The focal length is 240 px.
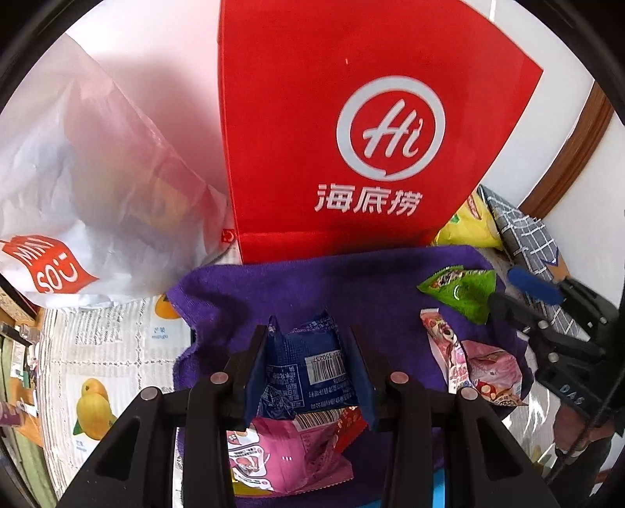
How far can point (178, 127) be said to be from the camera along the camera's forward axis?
0.178 m

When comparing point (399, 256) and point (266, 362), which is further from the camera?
point (399, 256)

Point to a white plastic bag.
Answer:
(78, 195)

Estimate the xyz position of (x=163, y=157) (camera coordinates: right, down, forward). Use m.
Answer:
(-0.112, -0.089, 0.146)

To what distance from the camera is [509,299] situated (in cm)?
12.2

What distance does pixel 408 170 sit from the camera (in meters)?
0.164

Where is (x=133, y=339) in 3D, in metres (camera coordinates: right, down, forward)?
(-0.168, 0.065, 0.179)

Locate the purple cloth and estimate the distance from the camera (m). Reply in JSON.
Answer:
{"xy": [312, 285], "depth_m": 0.226}

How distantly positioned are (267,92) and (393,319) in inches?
8.63

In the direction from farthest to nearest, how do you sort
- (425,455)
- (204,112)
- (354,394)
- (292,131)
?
(204,112) > (292,131) > (354,394) > (425,455)

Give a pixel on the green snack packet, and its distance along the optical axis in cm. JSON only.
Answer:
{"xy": [461, 291], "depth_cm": 21.7}

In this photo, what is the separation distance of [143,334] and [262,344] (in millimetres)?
164

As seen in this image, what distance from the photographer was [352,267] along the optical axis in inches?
8.95

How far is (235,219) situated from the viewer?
184 millimetres

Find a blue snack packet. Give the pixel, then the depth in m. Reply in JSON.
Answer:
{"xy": [308, 371], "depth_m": 0.097}

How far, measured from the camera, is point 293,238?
215mm

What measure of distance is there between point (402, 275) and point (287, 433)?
0.201m

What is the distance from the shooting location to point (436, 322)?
0.697 feet

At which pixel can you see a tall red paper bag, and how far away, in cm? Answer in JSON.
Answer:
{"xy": [371, 136], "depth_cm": 13.8}

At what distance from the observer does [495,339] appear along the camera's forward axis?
21.3 cm

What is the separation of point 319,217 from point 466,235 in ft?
0.721

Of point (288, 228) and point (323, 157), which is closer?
point (323, 157)
